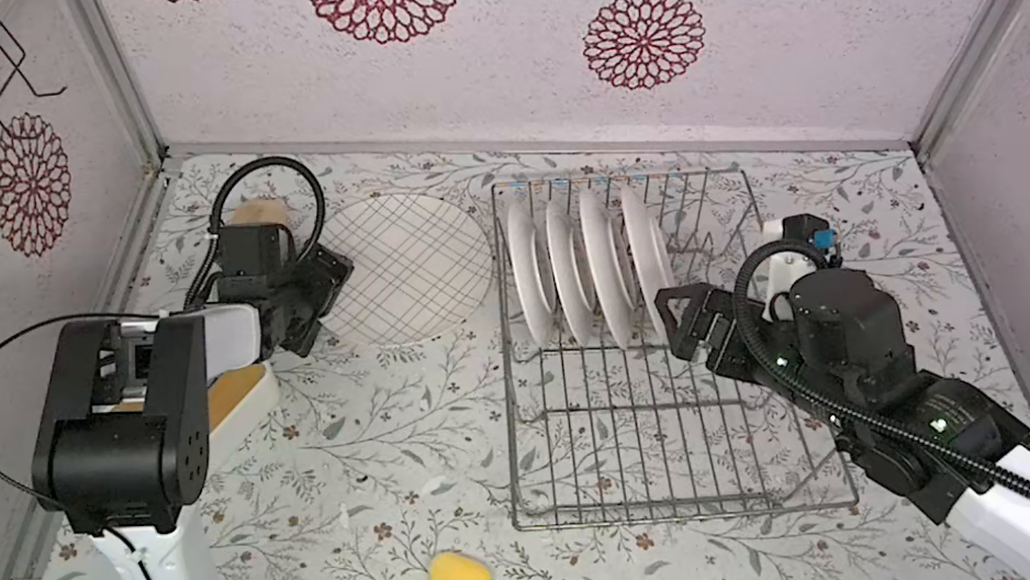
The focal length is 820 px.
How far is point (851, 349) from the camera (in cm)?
55.3
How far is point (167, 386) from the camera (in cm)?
53.7
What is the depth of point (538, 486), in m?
0.91
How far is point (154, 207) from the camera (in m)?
1.19
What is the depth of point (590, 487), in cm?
90.8
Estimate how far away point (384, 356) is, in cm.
101.5
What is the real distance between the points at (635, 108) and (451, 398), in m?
0.54
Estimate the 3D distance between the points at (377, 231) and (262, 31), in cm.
31.3
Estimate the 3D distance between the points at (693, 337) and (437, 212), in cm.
55.6
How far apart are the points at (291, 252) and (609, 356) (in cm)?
39.1
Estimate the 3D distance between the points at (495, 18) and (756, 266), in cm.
62.3
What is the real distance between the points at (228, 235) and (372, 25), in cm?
42.5
